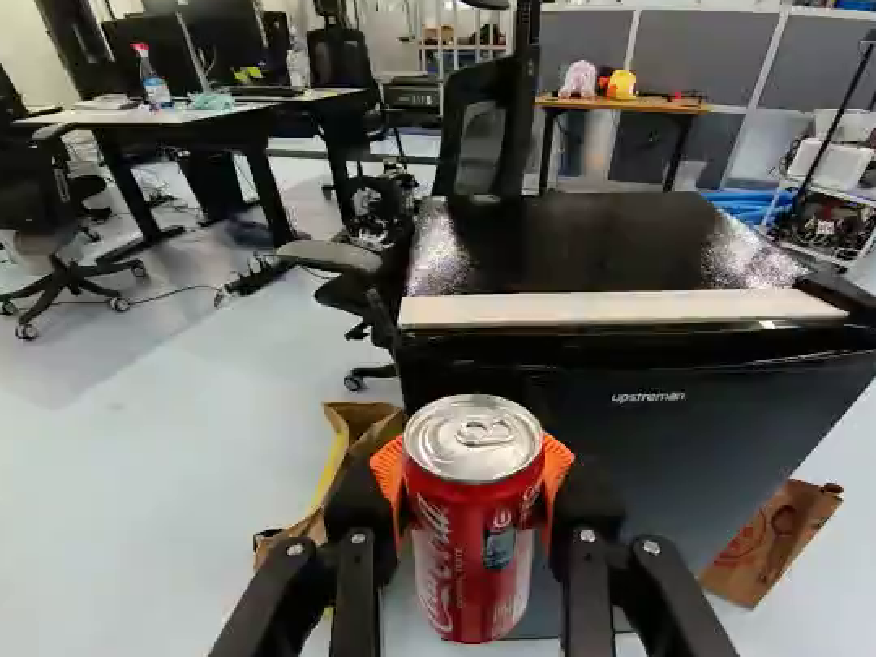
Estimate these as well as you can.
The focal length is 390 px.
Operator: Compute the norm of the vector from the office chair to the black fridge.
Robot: 67.8 centimetres
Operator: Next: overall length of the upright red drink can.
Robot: 11.7 centimetres
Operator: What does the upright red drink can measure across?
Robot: 4.5 centimetres
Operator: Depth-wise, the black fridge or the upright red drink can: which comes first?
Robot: The upright red drink can
